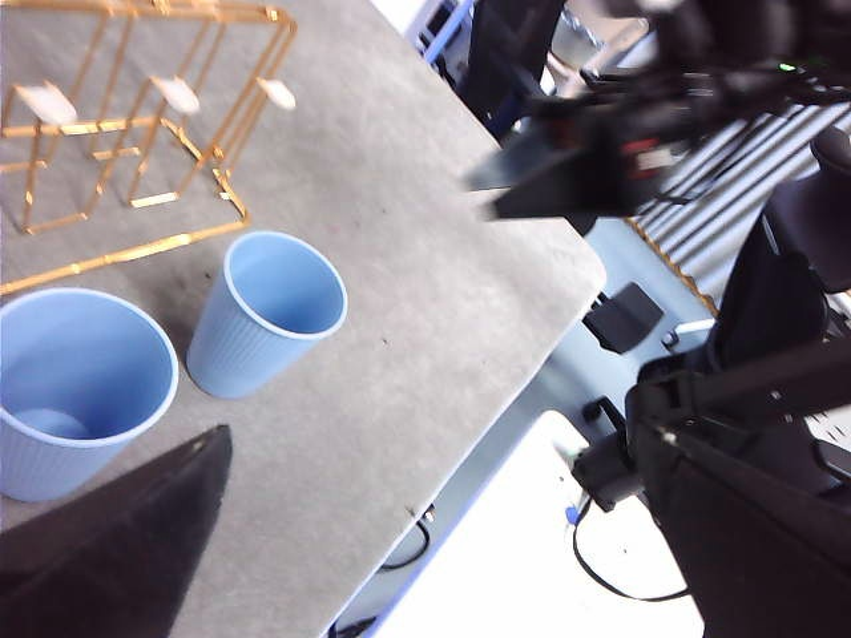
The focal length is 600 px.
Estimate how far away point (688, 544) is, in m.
0.11
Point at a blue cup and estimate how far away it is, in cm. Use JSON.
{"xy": [275, 302], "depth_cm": 44.7}
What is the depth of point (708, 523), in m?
0.11
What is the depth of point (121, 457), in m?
0.38
